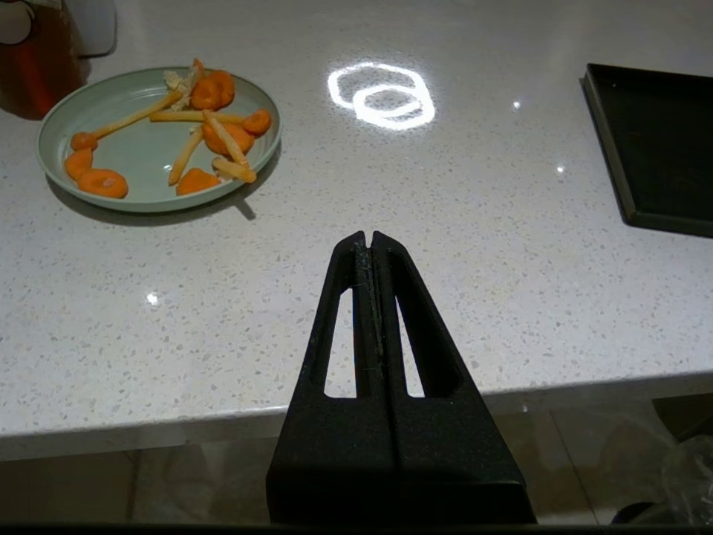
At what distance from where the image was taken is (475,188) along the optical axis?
41.8 centimetres

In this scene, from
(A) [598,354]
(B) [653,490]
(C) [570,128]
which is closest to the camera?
(A) [598,354]

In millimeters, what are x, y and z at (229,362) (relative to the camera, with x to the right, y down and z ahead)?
(-78, 58, 290)

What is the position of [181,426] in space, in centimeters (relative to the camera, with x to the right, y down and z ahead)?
(-10.0, 9.1, 26.9)

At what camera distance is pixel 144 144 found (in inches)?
16.35

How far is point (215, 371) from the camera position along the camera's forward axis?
284 mm

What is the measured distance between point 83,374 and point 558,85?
0.538 metres

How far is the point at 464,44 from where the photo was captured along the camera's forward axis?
0.602 meters

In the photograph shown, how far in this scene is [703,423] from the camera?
1.162 m

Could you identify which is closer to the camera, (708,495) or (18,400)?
(18,400)

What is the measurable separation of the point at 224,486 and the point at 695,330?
97.3 cm

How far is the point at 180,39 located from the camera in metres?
0.562

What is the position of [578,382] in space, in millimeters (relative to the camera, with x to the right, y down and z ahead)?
(135, 70, 304)

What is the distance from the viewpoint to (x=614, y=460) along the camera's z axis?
118.0 centimetres

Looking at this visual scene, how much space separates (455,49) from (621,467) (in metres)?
1.057

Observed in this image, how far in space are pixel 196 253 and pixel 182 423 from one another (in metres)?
0.126

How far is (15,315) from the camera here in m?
0.299

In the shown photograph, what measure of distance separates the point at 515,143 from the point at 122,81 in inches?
14.75

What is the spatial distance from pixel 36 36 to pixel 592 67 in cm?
54.7

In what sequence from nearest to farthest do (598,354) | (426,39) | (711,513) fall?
(598,354), (426,39), (711,513)

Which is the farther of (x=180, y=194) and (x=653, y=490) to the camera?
(x=653, y=490)

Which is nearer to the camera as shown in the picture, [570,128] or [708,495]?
[570,128]

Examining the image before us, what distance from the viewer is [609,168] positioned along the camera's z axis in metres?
0.450
